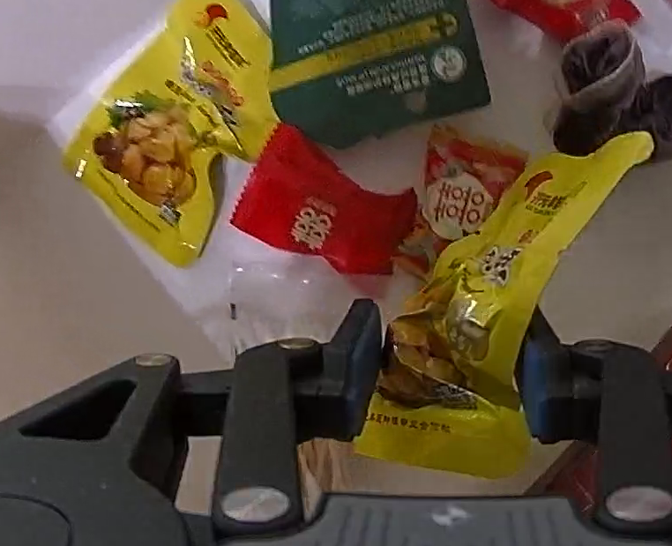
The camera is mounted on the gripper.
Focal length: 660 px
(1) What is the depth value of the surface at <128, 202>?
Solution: Close to 26.2 cm.
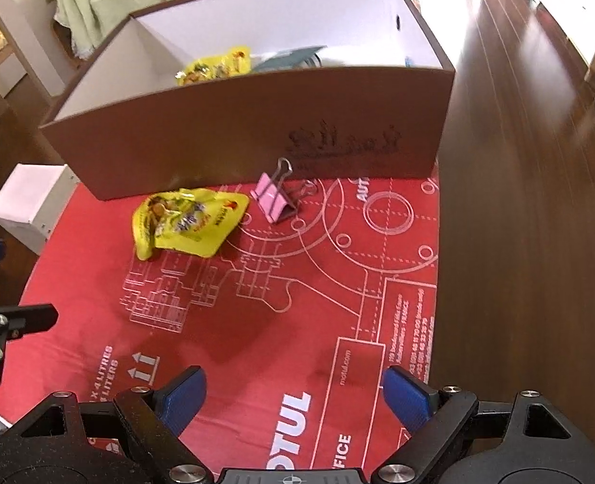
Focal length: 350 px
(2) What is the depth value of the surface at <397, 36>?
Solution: Close to 35.8 cm.
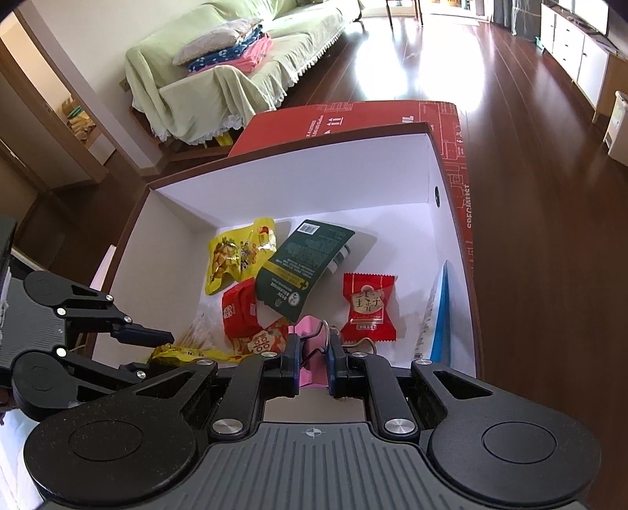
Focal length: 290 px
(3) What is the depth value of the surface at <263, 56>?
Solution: Close to 127.7 cm.
